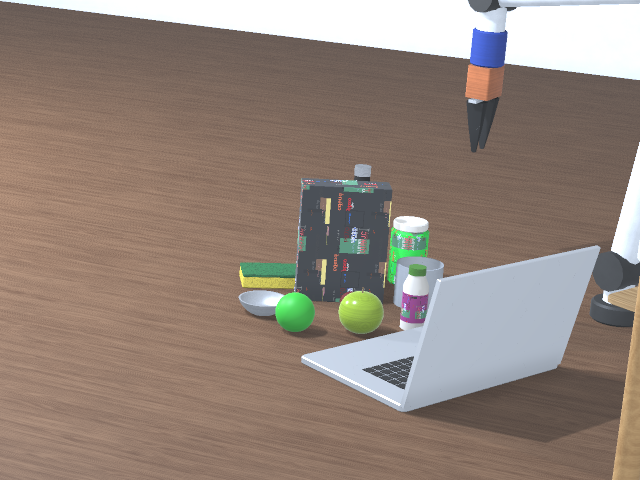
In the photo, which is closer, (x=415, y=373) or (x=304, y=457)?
(x=304, y=457)

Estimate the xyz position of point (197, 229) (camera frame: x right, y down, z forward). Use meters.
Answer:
(-0.253, -0.022, 3.007)

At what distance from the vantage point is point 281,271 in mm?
2681

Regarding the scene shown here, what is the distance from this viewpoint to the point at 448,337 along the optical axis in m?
2.128

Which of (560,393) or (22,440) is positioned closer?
(22,440)

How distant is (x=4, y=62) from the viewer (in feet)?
15.462

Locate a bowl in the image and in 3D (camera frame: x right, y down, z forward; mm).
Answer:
[260, 302], at (-105, 110, 2563)

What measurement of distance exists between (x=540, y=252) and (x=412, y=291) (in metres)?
0.620

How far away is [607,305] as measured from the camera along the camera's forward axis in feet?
8.505

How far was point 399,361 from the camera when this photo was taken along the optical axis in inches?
91.28

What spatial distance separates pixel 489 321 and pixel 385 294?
521 millimetres

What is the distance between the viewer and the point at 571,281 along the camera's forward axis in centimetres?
226.8

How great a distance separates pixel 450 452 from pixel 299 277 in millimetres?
655

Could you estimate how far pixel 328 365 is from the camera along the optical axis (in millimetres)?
2282

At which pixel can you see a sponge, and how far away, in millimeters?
(267,275), 2658 millimeters

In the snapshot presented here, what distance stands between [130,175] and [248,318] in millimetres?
997

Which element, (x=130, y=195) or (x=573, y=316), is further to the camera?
(x=130, y=195)

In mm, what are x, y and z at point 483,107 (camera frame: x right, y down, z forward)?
(314, -254, 2794)

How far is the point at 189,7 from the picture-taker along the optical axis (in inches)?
227.99
